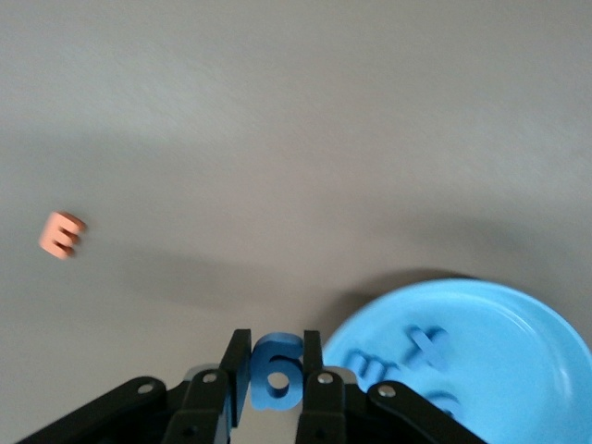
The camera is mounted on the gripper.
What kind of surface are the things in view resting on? They are on a plain, smooth grey surface.
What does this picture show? A black gripper holds a blue piece shaped like a 6 beside a blue plate with more blue pieces on it, while an orange letter-shaped piece lies off to the left.
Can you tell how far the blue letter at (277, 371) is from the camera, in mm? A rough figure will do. 150 mm
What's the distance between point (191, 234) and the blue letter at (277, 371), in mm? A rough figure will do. 144 mm
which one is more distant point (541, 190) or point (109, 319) Point (109, 319)
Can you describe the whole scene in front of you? My black gripper is at the bottom of the view, with a blue piece shaped like a 6 between its fingers. To the right is a round blue plate holding a few blue pieces, one of them shaped like an X. An orange piece that looks like an E or an M sits by itself on the left, and the rest of the grey surface is empty.
